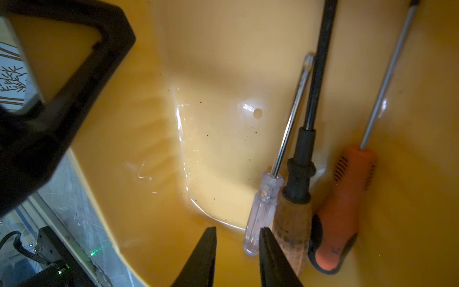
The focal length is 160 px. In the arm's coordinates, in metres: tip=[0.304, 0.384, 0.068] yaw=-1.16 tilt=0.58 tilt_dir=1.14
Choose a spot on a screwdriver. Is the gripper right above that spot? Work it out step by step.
Screwdriver: pixel (265, 200)
Where the gripper would land: (249, 212)
Offset right in the picture ≈ 0.012 m
Offset up in the picture ≈ 0.011 m
Picture right, in the arm's axes = (cos(yaw), sin(yaw)) = (cos(-1.16), sin(-1.16)) = (0.399, -0.917)
Picture up, in the arm's axes = (-sin(yaw), cos(yaw)) = (0.917, 0.399)
Move = offset right × picture right + offset up × picture up = 0.012 × (0.399, -0.917) + 0.011 × (0.917, 0.399) = (0.015, -0.007) m
Target = tip + move = (0.304, 0.384) + (0.015, -0.007) = (0.319, 0.377) m
Distance to move = √(0.015² + (-0.007)²) = 0.017 m
Lined up (within 0.02 m)? 0.017 < 0.02, so yes
